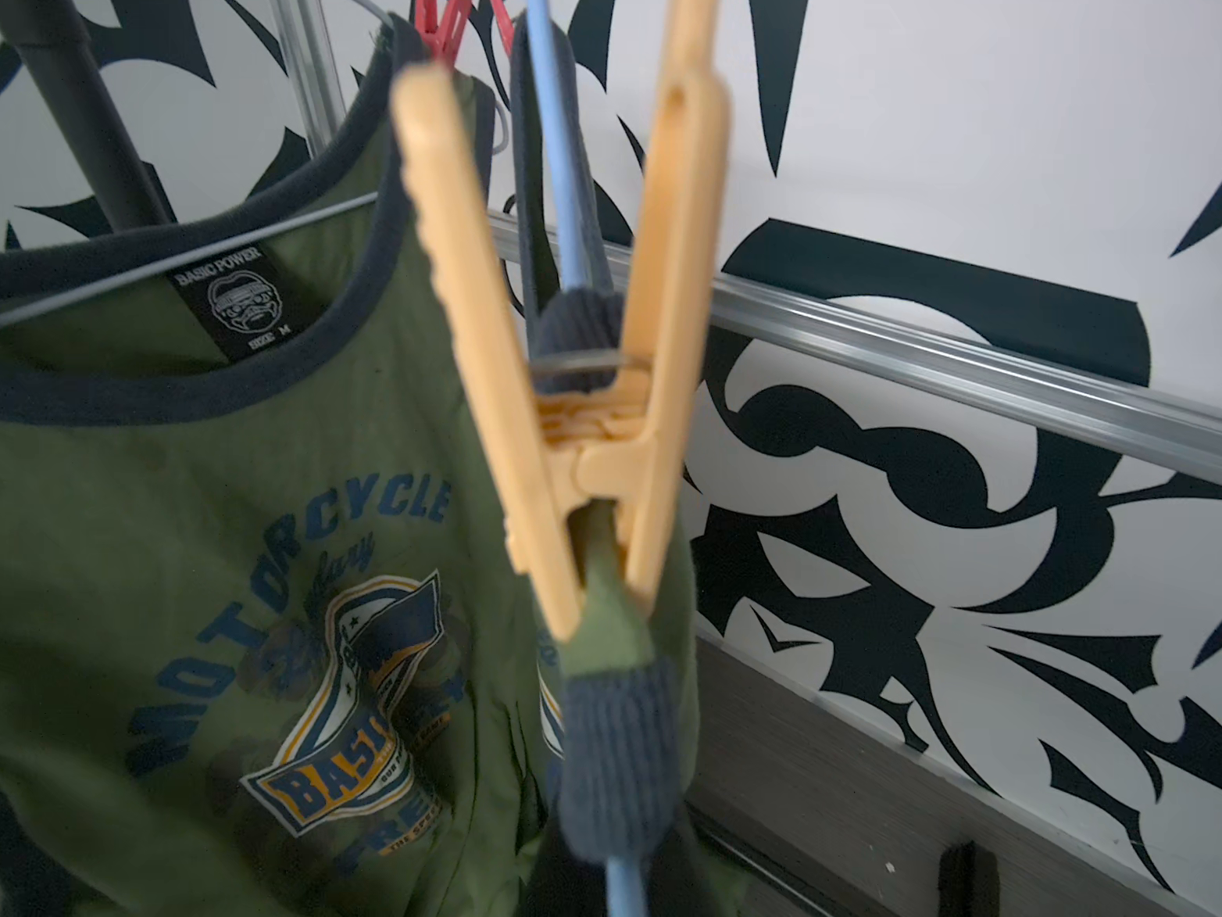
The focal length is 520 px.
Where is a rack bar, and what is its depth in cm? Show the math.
Position in the image: (1000, 384)
Endpoints: (1058, 432), (1076, 370)
Apparent size = sqrt((1076 - 1058)**2 + (432 - 370)**2) = 65 px
Real size ~ 3.9 cm
Depth = focal length * real size / apparent size = 520 * 3.9 / 65 = 31.2 cm
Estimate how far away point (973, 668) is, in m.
0.50
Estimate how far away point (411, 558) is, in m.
0.35
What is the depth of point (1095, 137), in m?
0.28
